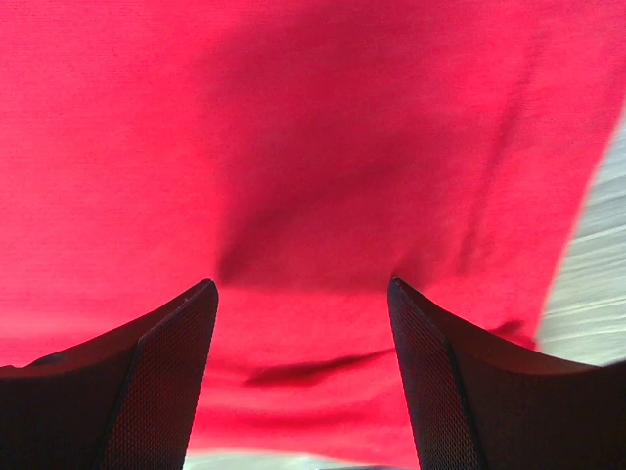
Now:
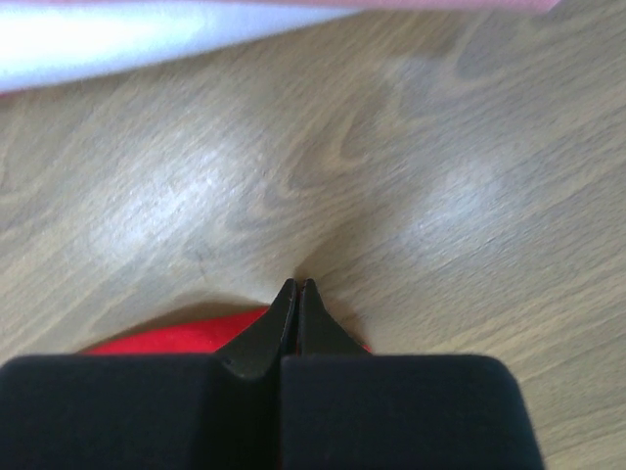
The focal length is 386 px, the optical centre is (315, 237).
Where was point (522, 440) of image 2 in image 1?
on the gripper
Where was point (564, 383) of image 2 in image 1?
out of view
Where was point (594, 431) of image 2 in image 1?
out of view
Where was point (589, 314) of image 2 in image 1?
out of view
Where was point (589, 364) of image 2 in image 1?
out of view
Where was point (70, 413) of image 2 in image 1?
on the gripper
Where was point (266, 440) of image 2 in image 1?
on the gripper
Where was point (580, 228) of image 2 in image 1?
out of view
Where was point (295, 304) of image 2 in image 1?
on the gripper
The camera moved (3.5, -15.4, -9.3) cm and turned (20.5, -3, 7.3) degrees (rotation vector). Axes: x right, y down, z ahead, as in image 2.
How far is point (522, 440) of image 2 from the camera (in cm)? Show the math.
In image 1: it moves with the camera, so can't triangulate
Depth ≈ 3.0 cm
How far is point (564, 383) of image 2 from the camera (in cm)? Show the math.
In image 1: out of view, so can't triangulate
Depth ≈ 16.2 cm
